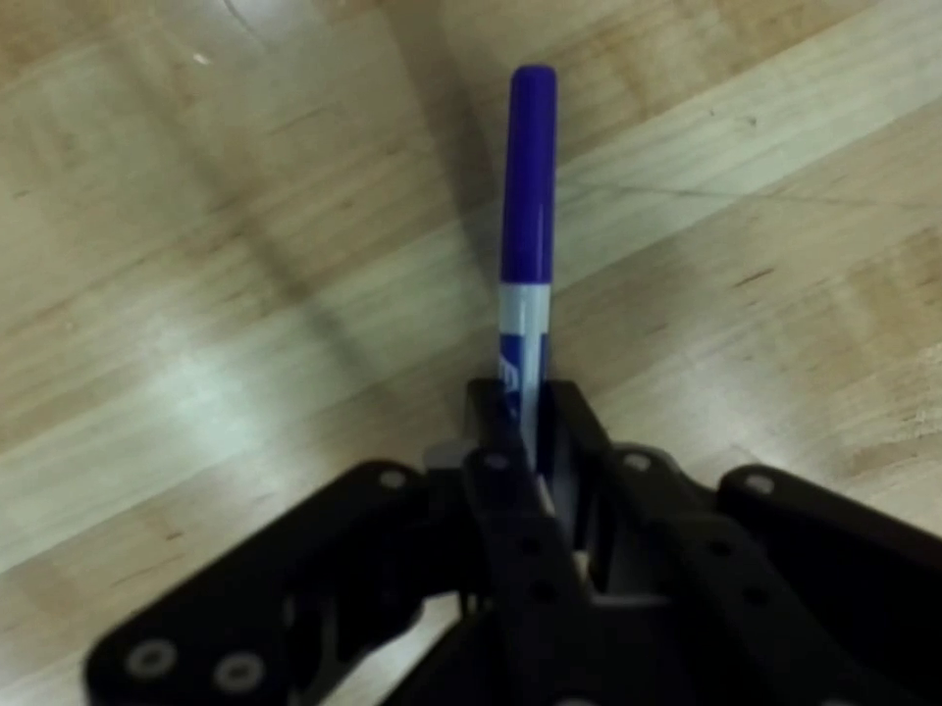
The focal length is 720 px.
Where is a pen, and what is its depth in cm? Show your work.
Location: (535, 84)
Endpoints: (501, 267), (551, 269)
Size in pixels = √((551 - 501)² + (269 - 267)²) = 50 px
Physical size ≈ 1.1 cm
Depth = focal length · physical size / size in pixels = 720 · 1.1 / 50 = 15.8 cm
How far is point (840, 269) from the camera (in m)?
0.173
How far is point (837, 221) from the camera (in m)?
0.172
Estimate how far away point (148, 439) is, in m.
0.175
